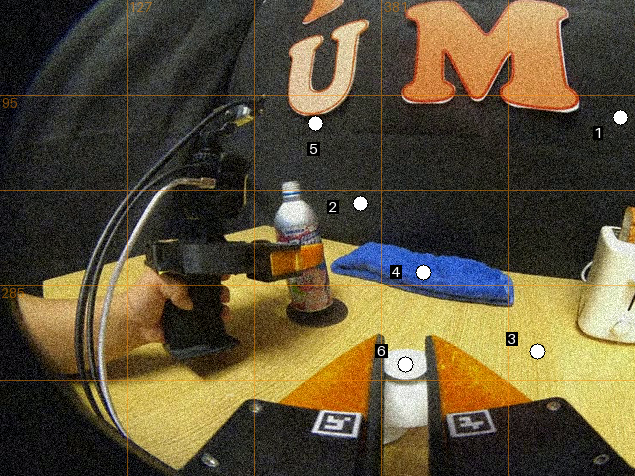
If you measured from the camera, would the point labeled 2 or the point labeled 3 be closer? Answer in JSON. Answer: {"result": "point labeled 3"}
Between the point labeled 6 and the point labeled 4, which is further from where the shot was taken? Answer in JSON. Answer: {"result": "point labeled 4"}
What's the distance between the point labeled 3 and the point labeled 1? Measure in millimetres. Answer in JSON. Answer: {"result_mm": 463}
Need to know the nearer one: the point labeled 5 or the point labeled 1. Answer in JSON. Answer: {"result": "point labeled 1"}
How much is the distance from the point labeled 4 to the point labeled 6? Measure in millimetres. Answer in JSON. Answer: {"result_mm": 385}
